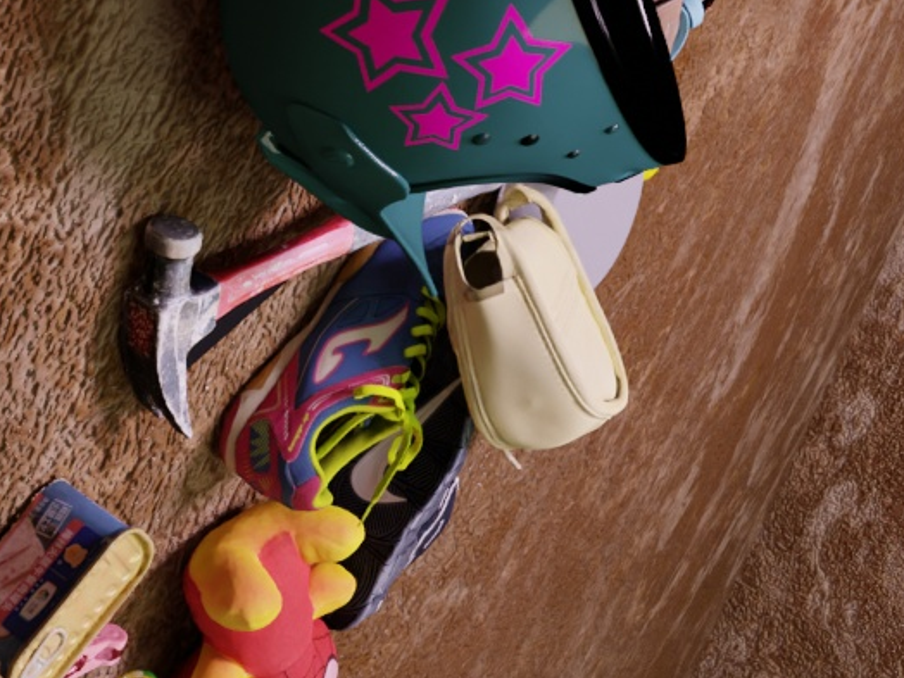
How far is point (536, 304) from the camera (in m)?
1.049
